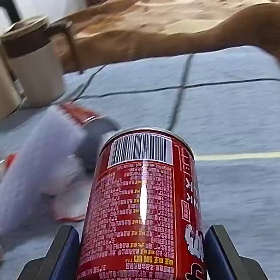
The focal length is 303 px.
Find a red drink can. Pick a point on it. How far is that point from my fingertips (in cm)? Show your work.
Where the fingertips would meet: at (141, 242), depth ≈ 12.9 cm
Red drink can: at (141, 231), depth ≈ 9.8 cm
Ahead = object depth − fingertip depth = 9.8 − 12.9 = -3.1 cm
Right of the fingertips ≈ 0.0 cm
Down from the fingertips ≈ -1.3 cm
Straight-line distance = √(ahead² + right² + down²) = √((-3.1)² + 0.0² + (-1.3)²) = 3.4 cm
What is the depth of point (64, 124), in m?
0.235
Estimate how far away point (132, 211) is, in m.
0.104
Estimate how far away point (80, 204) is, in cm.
25.4
